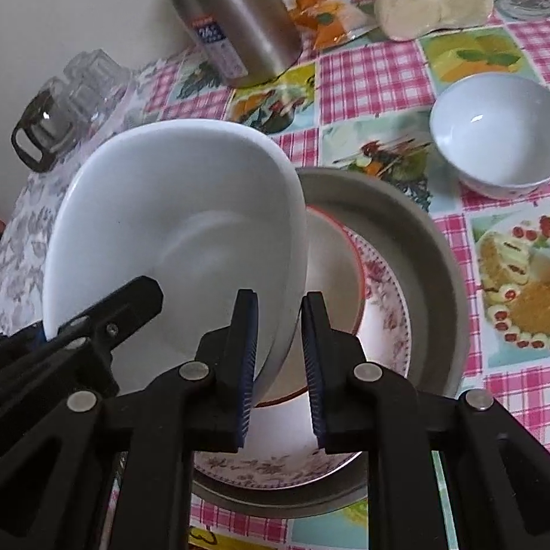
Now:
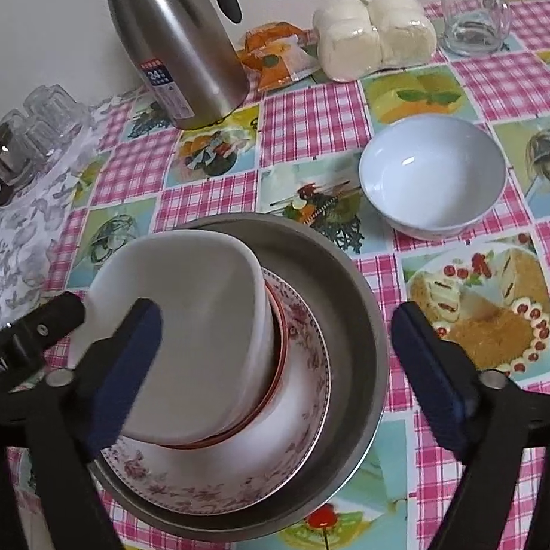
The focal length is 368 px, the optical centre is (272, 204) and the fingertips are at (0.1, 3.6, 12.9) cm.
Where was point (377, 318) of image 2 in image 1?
[458, 276]
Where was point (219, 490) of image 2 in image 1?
[284, 462]
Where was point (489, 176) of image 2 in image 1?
out of view
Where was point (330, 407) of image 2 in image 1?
[410, 370]
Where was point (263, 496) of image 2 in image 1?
[335, 467]
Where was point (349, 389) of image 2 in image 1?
[425, 351]
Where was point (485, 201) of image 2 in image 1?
out of view
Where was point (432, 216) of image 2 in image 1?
[504, 174]
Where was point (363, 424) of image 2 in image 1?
[444, 388]
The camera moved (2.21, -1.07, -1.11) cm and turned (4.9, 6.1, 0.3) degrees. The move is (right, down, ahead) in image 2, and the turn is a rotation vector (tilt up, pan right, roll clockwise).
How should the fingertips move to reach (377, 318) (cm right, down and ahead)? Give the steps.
Same point in image 1: (458, 276)
Lens distortion: too large to triangulate
Estimated depth ≈ 19.8 cm
Right of the camera ≈ 6.0 cm
Down from the camera ≈ 6.5 cm
From the fingertips = (right, down, depth) − fingertips = (6.0, 6.5, 19.8) − (0.1, 3.6, 12.9) = (5.9, 2.9, 6.9) cm
Between the fingers? no
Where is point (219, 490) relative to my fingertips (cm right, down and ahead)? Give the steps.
Same point in image 1: (284, 462)
Lens distortion: too large to triangulate
Estimated depth ≈ 17.3 cm
Right of the camera ≈ -3.3 cm
Down from the camera ≈ 17.5 cm
From the fingertips = (right, down, depth) − fingertips = (-3.3, 17.5, 17.3) − (0.1, 3.6, 12.9) = (-3.4, 13.9, 4.4) cm
Between the fingers? no
